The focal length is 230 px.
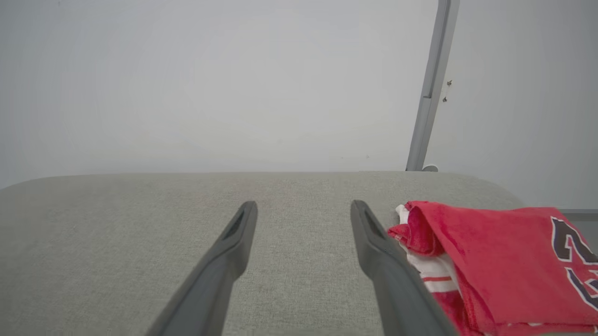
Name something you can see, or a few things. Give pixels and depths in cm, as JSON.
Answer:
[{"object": "garment", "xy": [495, 261], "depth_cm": 19.7}, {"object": "post", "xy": [432, 84], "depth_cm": 56.4}]

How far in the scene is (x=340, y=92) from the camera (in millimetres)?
531

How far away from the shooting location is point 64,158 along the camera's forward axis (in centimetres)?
62.9

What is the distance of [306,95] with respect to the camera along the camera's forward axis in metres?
0.536

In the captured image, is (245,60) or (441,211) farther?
(245,60)

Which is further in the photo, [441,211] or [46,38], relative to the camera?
[46,38]

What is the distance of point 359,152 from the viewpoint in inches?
23.52

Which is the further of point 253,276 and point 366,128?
point 366,128

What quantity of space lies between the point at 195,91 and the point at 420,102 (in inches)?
20.69

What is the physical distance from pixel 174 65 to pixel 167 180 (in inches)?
10.62

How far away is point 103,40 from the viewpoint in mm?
492

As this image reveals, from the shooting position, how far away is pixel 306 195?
362 mm

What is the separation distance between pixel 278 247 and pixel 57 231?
0.332 meters

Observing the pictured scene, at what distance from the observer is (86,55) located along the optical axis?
507 millimetres

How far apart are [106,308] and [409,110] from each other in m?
0.622

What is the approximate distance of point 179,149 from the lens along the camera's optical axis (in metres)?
0.606

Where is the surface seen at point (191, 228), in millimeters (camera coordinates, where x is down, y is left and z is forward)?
(84, 143, 306)

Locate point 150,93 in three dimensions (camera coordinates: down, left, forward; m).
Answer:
(-0.172, 0.354, 0.544)
